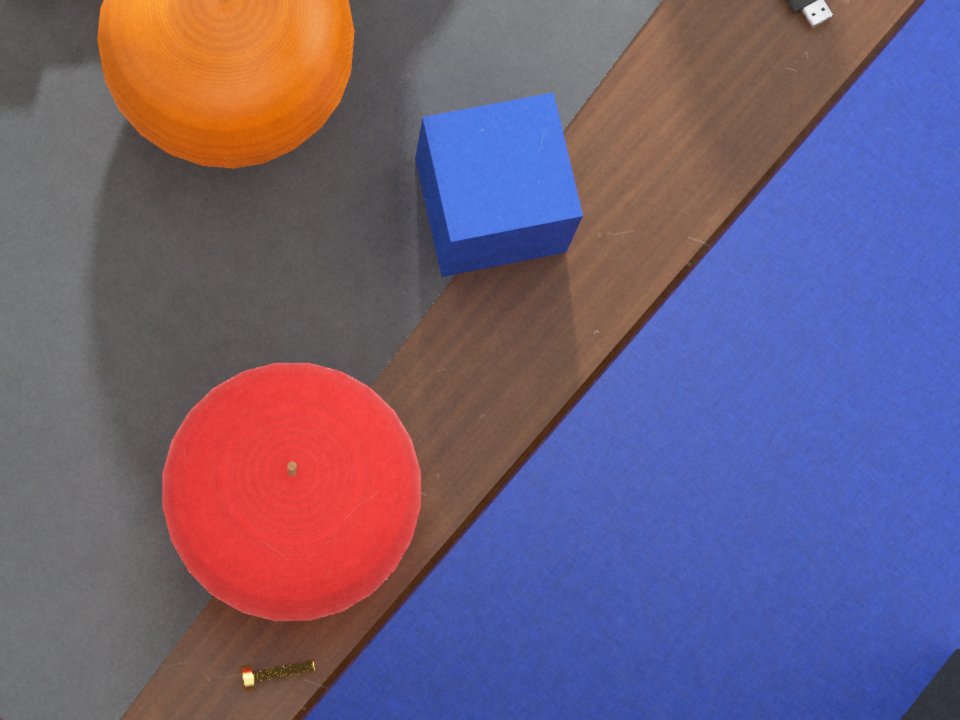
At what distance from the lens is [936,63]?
5.531 ft

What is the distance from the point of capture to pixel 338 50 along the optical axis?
671 millimetres

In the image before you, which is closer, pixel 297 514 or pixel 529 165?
pixel 297 514

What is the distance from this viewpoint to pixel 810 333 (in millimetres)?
1634

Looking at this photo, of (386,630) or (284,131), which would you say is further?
(386,630)

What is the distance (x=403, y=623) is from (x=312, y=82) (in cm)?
94.0

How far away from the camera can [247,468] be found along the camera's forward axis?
62.7 centimetres

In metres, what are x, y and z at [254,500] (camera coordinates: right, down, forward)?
(-0.062, 0.039, 0.625)

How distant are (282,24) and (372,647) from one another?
0.95 metres

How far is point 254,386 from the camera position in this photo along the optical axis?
64.1 cm

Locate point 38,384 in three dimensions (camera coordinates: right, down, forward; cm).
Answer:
(-13.5, 0.8, 69.5)

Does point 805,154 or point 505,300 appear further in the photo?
point 805,154

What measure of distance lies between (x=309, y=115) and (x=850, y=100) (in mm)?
1060

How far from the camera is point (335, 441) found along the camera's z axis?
0.63 metres

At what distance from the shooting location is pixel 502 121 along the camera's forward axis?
68.0 centimetres

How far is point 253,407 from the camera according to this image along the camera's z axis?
0.64m

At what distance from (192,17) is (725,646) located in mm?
1010
